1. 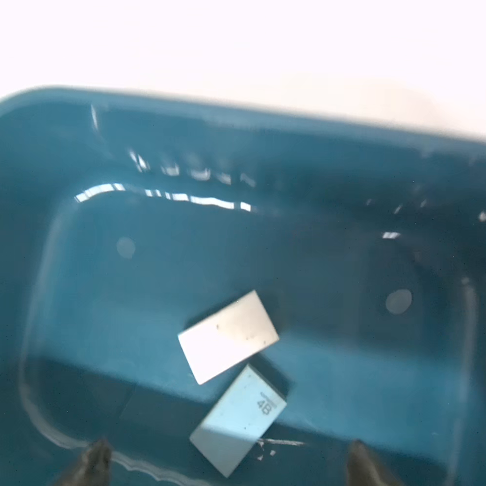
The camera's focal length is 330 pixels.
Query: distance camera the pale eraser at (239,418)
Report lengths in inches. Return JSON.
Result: {"answer_in": 6.1}
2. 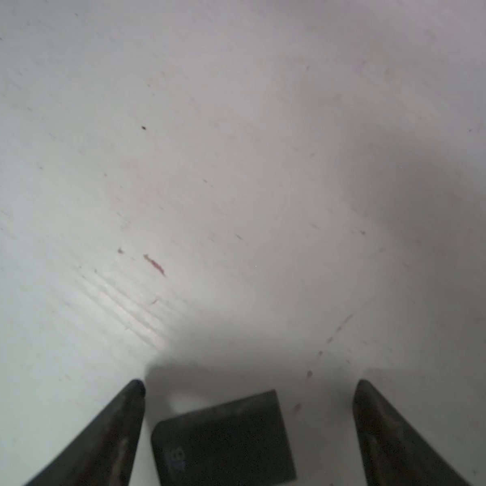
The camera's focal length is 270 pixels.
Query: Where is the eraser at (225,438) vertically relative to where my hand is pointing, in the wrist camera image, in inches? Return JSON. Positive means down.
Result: {"down_in": 0.2}
